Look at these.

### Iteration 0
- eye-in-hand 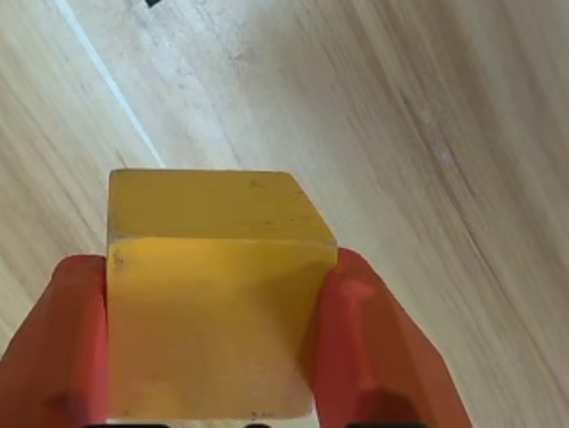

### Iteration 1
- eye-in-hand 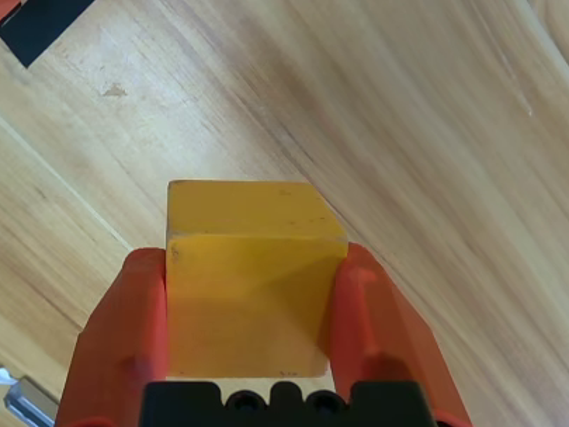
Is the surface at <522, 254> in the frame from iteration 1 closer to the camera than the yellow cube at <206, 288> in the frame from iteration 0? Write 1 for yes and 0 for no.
0

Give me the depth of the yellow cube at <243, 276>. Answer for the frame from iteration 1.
About 12.7 centimeters

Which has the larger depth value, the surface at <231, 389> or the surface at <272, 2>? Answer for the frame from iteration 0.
The surface at <272, 2>

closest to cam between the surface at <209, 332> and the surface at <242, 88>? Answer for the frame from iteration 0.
The surface at <209, 332>

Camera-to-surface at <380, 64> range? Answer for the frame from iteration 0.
About 27.0 centimeters

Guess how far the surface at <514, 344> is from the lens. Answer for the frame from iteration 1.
About 32.4 centimeters

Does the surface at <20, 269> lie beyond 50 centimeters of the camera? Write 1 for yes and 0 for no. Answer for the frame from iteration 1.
0

